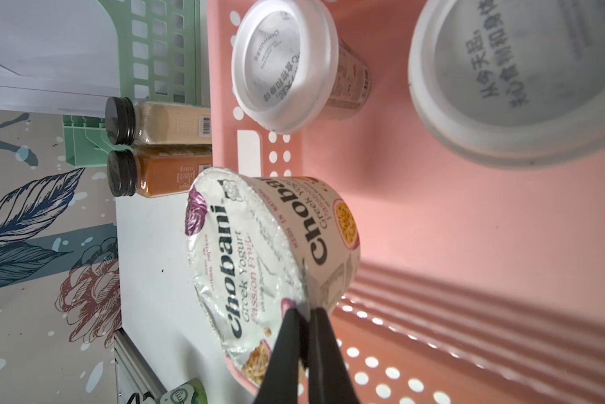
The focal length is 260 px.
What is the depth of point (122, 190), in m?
0.240
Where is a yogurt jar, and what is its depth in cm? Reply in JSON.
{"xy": [300, 77], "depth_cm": 12.9}
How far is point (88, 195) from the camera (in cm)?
60.9
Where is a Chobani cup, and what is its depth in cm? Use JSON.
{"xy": [271, 232], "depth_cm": 9.3}
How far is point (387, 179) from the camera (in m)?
0.184
